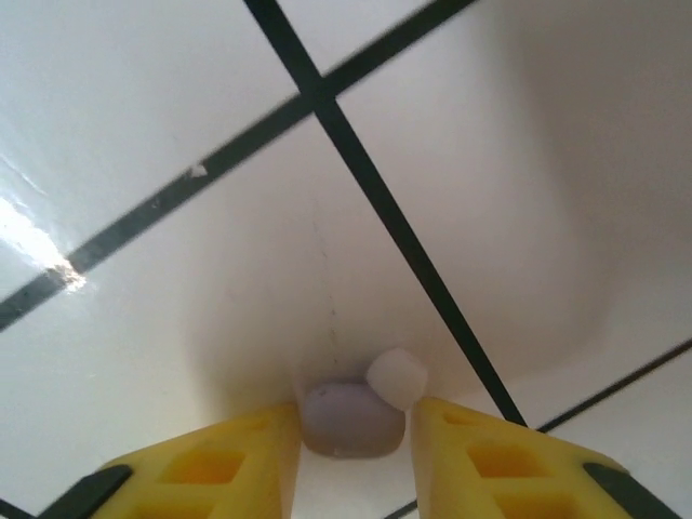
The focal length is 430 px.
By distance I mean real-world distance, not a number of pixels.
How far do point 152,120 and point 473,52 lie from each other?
5.0 cm

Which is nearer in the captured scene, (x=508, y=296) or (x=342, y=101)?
(x=342, y=101)

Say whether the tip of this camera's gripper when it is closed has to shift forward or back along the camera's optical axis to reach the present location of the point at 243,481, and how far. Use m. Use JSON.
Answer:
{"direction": "back", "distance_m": 0.033}

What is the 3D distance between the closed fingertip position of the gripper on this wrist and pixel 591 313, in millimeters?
59

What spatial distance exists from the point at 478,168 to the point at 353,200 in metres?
0.023

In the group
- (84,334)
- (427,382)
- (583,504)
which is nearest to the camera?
(583,504)

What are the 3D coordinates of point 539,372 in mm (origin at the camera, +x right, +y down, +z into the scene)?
(46, 26, 101)

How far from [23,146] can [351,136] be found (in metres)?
0.048

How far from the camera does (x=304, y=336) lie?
84mm

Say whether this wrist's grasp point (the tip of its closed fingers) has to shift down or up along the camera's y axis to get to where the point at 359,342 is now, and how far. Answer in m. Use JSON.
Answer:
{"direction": "up", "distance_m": 0.018}

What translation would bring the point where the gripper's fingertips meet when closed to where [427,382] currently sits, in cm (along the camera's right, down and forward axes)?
(1.6, -0.8, 0.3)

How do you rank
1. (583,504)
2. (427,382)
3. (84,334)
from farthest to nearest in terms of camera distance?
(427,382), (84,334), (583,504)

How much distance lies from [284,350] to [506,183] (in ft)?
0.173

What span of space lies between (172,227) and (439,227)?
47 millimetres

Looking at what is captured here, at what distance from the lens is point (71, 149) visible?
0.062 metres

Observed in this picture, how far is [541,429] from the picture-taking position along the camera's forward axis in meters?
0.110

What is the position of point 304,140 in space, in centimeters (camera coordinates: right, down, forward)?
(-0.7, -2.0, 6.8)

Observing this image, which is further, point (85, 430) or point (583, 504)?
point (85, 430)

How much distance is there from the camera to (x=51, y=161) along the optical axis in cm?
6.2

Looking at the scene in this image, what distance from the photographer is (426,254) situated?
3.20 inches

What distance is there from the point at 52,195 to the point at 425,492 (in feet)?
0.264

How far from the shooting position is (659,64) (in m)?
0.073

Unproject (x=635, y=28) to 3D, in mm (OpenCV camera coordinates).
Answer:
(48, -39, 70)

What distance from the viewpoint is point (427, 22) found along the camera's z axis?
0.064 m

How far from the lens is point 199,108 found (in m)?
0.063

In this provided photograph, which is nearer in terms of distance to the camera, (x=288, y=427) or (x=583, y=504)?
(x=583, y=504)

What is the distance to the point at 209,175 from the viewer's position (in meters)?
0.068
